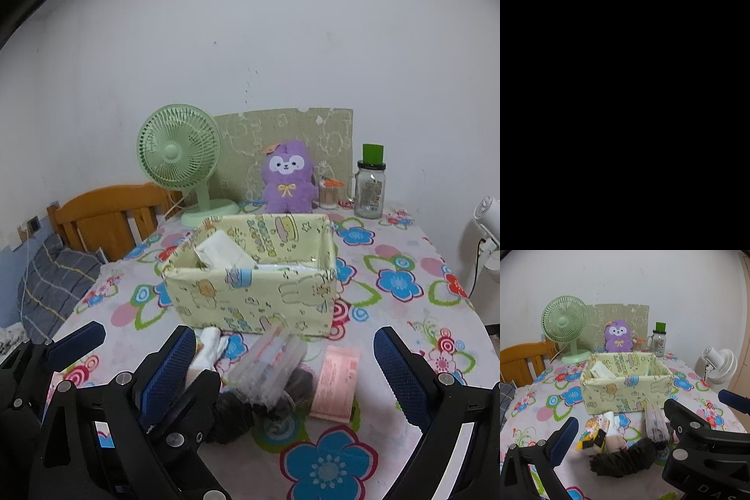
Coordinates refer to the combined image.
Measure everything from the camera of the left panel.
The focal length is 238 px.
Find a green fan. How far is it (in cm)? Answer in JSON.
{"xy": [181, 153], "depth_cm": 44.6}
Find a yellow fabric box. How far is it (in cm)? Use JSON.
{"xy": [251, 292], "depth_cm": 24.4}
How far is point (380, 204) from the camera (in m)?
0.538
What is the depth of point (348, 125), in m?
0.569
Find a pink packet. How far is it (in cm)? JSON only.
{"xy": [335, 384], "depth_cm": 21.3}
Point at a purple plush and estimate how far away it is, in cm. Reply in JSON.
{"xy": [288, 178], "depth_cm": 56.5}
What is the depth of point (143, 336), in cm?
28.6
